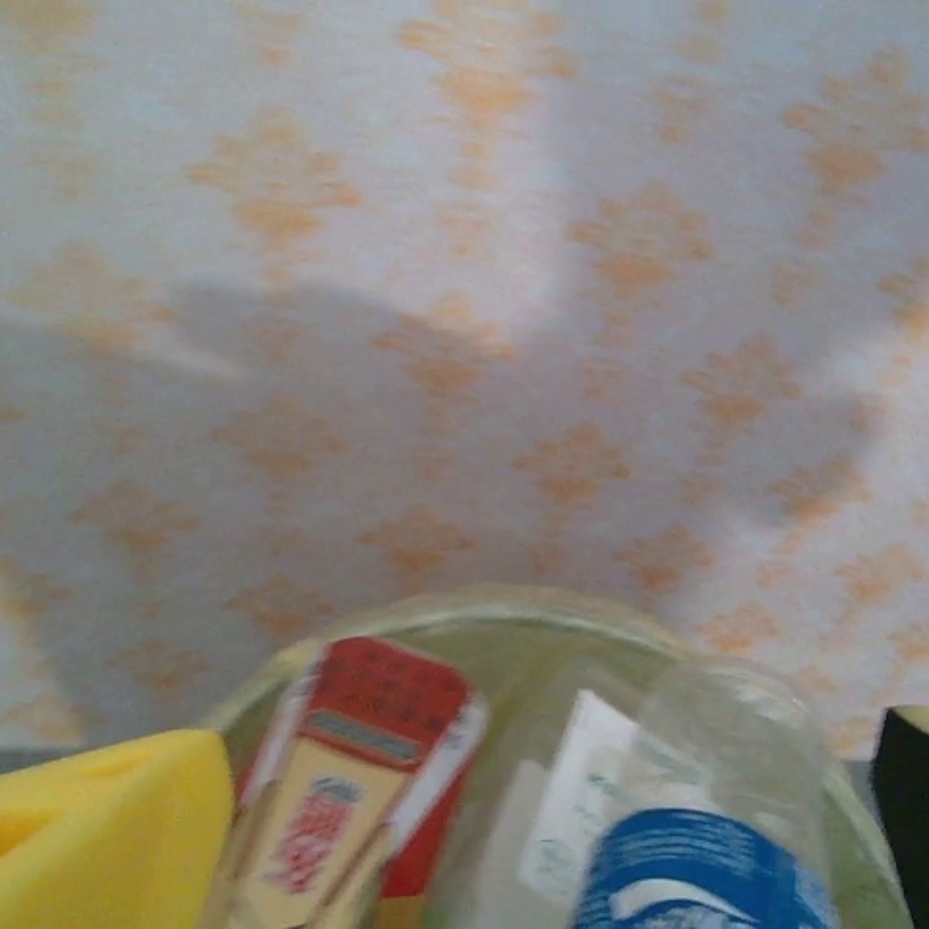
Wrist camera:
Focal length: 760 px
Which thirds line would the blue-labelled bottle located at (703, 873) have to cross the centre of the frame to reach: right or left? left
Would moving the red-labelled bottle located at (359, 784) a bit to the right, as the camera sees it, bring it sideways closer to the blue-labelled bottle located at (703, 873)? yes
